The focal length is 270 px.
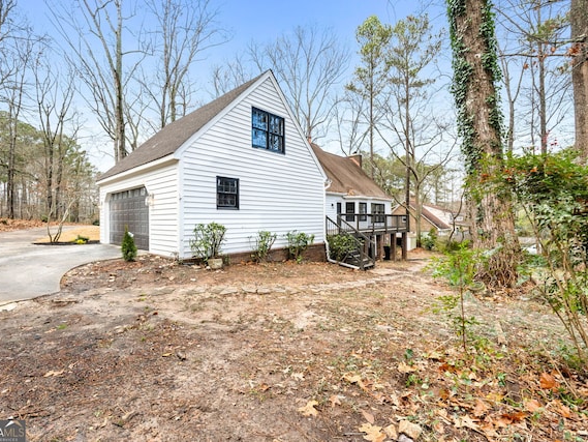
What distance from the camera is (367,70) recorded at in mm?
20229

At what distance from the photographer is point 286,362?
9.12 ft

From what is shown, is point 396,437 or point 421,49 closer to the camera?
point 396,437

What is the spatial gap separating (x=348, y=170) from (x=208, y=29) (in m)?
13.3

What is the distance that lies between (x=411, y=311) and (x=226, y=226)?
19.8ft

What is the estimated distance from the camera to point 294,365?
2721 mm

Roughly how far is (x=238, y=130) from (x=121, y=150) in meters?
10.9

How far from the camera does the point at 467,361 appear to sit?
2.79m

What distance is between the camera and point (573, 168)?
2.08 meters

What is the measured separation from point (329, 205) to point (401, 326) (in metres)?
10.8

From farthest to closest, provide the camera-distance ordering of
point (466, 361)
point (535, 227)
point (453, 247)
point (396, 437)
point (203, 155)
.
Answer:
point (203, 155), point (453, 247), point (466, 361), point (535, 227), point (396, 437)

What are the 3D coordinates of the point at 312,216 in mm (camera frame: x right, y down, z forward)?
(796, -182, 11848)

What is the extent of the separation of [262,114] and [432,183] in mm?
24055

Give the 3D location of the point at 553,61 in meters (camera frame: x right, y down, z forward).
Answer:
(6.09, -3.74, 6.52)

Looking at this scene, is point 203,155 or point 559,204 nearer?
point 559,204

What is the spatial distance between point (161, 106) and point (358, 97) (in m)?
14.9

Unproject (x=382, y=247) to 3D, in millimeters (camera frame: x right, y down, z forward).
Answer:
(5085, 1536, 15776)

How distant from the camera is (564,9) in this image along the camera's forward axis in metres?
7.27

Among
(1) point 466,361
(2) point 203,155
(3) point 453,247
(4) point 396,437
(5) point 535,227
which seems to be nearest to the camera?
(4) point 396,437

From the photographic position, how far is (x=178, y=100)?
20.4 m

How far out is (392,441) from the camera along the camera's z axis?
1798 mm

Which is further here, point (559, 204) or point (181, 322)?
point (181, 322)

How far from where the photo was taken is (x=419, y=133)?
19.7m
